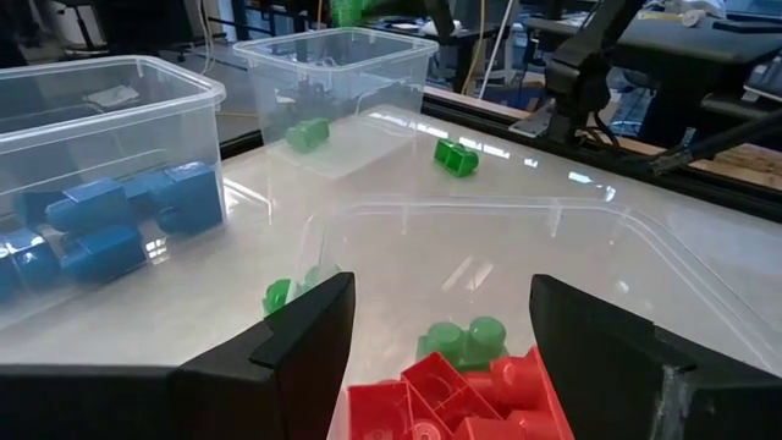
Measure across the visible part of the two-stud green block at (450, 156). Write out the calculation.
Physical size ≈ 6.5 cm
Edges: (436, 148), (474, 169)
Size in the image = √((474 − 436)² + (169 − 148)²) = 43 px
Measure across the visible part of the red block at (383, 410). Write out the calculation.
Physical size ≈ 3.5 cm
Edges: (349, 412), (410, 410)
Size in the image = √((410 − 349)² + (412 − 410)²) = 61 px
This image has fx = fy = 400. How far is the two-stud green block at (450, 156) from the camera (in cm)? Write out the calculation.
Distance from the camera = focal length × physical size ÷ size in the image = 400 × 6.5 ÷ 43 = 60.5 cm
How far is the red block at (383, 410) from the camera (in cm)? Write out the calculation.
Distance from the camera = focal length × physical size ÷ size in the image = 400 × 3.5 ÷ 61 = 23.0 cm
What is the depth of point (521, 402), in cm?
23.7
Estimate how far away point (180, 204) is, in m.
0.388
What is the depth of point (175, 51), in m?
3.929
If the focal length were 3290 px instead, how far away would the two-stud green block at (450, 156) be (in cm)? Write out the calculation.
Distance from the camera = focal length × physical size ÷ size in the image = 3290 × 6.5 ÷ 43 = 497.3 cm
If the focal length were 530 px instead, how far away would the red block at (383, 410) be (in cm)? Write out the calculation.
Distance from the camera = focal length × physical size ÷ size in the image = 530 × 3.5 ÷ 61 = 30.4 cm
